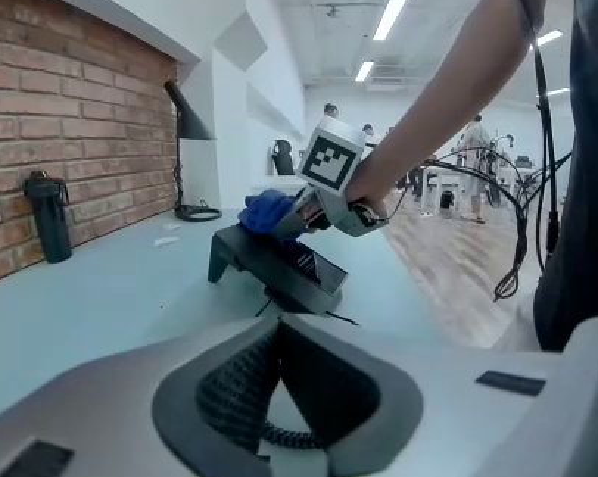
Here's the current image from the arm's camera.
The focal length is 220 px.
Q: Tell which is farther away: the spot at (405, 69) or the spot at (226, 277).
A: The spot at (405, 69).
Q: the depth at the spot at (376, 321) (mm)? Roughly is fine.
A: Approx. 303 mm.
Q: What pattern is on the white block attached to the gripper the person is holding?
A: A black-and-white square marker
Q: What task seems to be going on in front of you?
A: Someone is using a hand-held gripper to hold a blue cloth against a dark device on the table, perhaps to wipe it.
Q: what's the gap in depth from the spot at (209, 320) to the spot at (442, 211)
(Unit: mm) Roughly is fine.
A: Approx. 4169 mm.
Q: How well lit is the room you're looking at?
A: It is brightly lit, with long white lights on the ceiling.
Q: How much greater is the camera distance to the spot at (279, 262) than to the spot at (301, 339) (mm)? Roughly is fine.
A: Approx. 230 mm.
